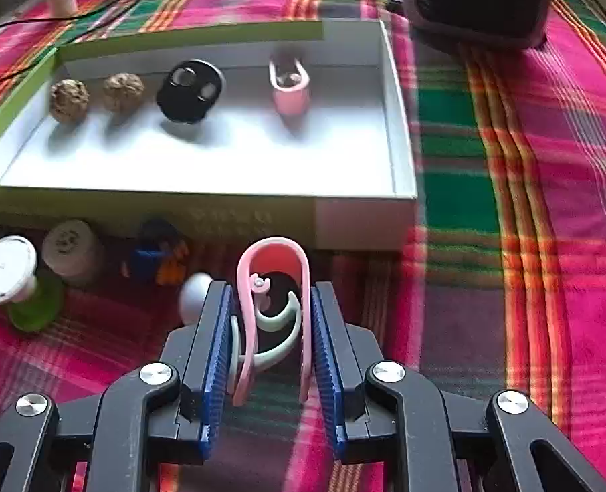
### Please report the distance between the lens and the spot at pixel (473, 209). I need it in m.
About 0.186 metres.

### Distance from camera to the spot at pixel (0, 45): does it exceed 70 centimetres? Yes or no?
No

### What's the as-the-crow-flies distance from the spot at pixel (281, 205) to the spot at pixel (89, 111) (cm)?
Around 18.0 centimetres, point to point.

